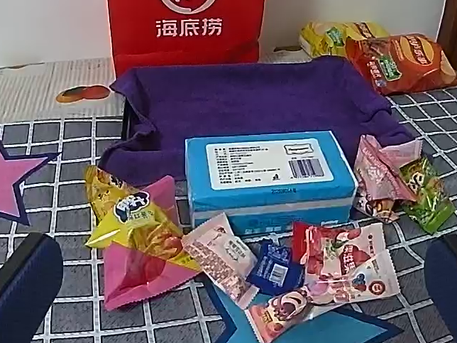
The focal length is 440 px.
- Is the width of the blue box at (270,181) over 20 cm? Format: JSON
- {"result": false}
- Regarding the picture, is the blue box at (270,181) down or up from the snack packets? Format: JSON
- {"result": "up"}
- Toward the snack packets: must the purple-lined tray at (245,102) shift left or right in the frame? Format: JSON
- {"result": "right"}
- If the robot picked up the purple-lined tray at (245,102), which way would it have to carry it in the image to reach the blue box at (270,181), down or up? Format: JSON
- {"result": "down"}
- Which is true of the blue box at (270,181) compared with the purple-lined tray at (245,102): it is farther from the camera, or it is closer to the camera? Format: JSON
- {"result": "closer"}
- To reach where the snack packets sits, must the purple-lined tray at (245,102) move closer to the camera or farther from the camera? Format: JSON
- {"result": "closer"}
